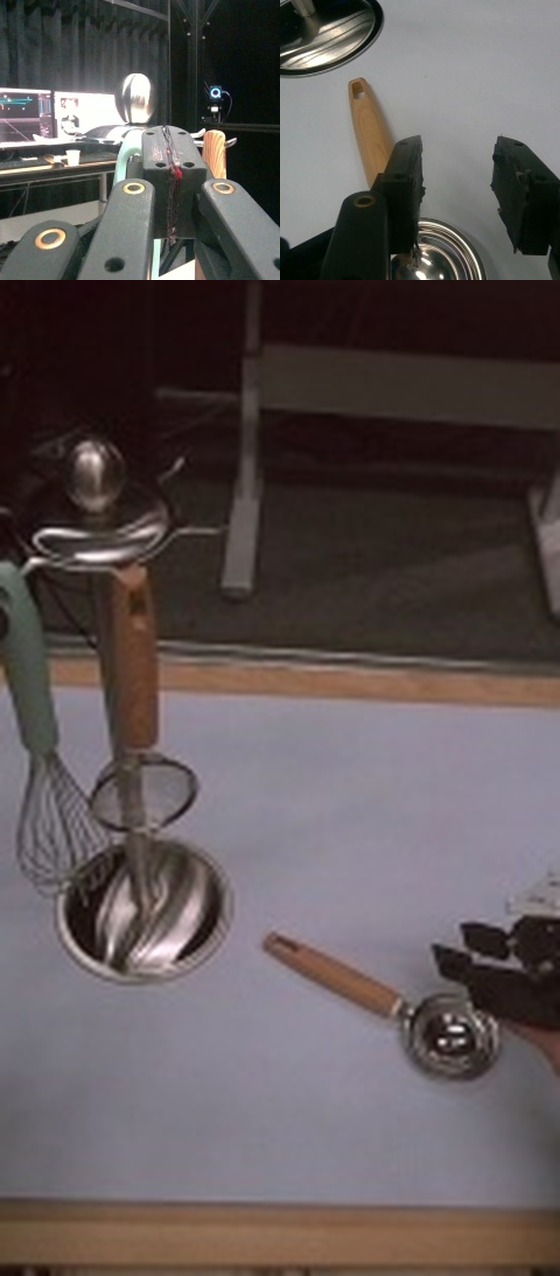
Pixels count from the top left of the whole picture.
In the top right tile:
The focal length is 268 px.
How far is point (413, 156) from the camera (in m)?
0.090
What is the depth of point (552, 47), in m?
0.243
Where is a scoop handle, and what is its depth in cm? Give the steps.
Location: (368, 126)
Opposite edges: (354, 134), (388, 126)
Size in the image = √((388 − 354)² + (134 − 126)²) = 35 px
Physical size ≈ 2.5 cm
Distance from the camera = focal length × physical size ÷ size in the image = 268 × 2.5 ÷ 35 = 19.1 cm
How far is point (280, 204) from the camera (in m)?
0.184
